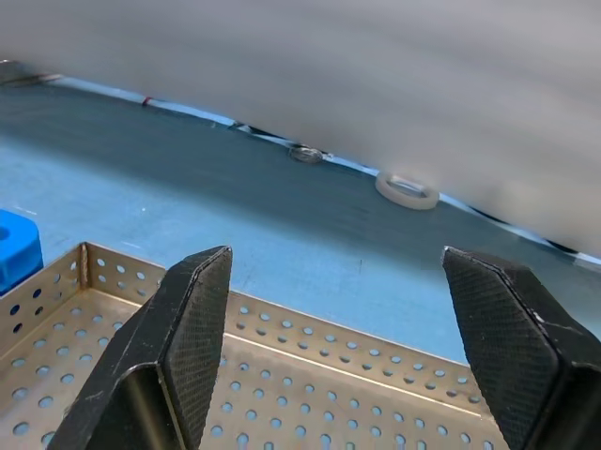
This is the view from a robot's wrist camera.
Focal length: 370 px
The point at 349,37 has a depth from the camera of forty-nine centimetres.
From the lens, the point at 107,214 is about thirty-five centimetres away.
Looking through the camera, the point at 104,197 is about thirty-eight centimetres away.
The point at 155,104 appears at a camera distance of sixty-three centimetres.
